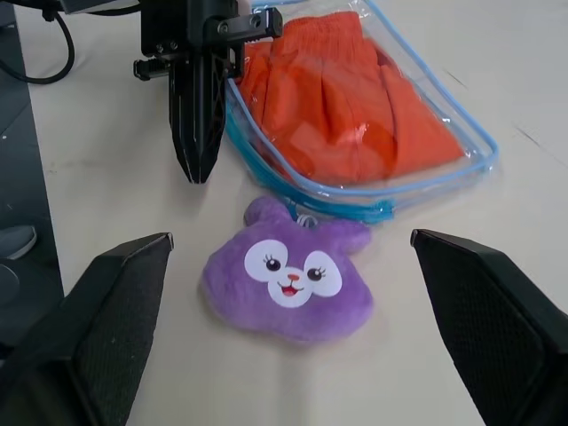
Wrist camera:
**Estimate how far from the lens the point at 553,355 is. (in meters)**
0.055 m

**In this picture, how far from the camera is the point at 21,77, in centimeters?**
33.2 cm

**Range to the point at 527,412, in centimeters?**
6.0 cm

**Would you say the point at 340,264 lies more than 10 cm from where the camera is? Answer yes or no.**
Yes

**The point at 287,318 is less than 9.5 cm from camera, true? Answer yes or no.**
No

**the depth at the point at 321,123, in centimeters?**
27.7 cm

